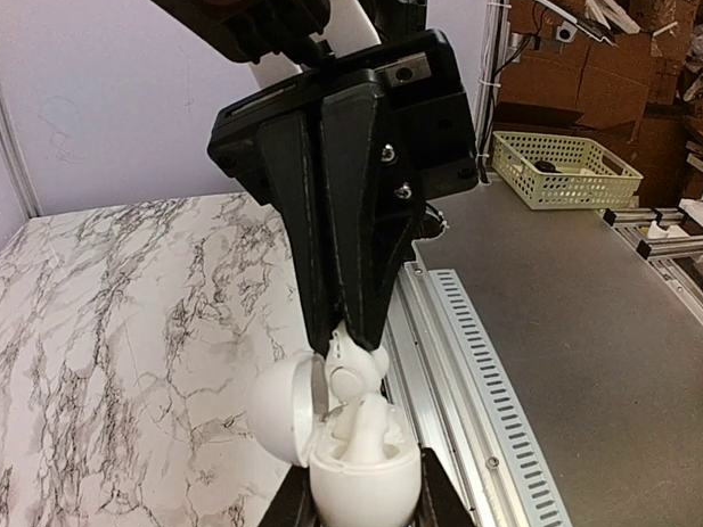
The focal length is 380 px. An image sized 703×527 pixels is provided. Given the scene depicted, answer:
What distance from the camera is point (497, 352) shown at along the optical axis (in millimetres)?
405

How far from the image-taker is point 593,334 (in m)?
0.42

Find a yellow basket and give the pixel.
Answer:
(556, 170)

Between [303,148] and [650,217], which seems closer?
[303,148]

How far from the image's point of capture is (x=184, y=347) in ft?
1.34

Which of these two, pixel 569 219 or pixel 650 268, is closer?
pixel 650 268

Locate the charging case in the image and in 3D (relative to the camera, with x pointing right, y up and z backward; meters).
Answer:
(362, 487), at (0.002, -0.042, -0.064)

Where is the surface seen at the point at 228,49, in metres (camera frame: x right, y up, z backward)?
(-0.036, 0.063, -0.097)

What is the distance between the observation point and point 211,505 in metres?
0.27

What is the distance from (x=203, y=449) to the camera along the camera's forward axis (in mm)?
312

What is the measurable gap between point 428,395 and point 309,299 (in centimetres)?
29.4

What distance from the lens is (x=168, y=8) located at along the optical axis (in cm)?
7.6

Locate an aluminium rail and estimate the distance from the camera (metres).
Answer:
(471, 363), 0.392 metres

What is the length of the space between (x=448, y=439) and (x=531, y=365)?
0.454 ft

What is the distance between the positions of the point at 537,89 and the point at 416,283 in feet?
6.10

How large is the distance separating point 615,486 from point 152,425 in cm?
45.6

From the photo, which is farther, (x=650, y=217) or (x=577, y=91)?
(x=577, y=91)

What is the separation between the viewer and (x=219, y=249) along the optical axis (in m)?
0.56

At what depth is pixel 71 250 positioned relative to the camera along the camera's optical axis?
1.855 ft

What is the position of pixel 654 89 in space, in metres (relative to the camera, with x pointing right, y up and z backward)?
(2.020, 1.182, -1.839)
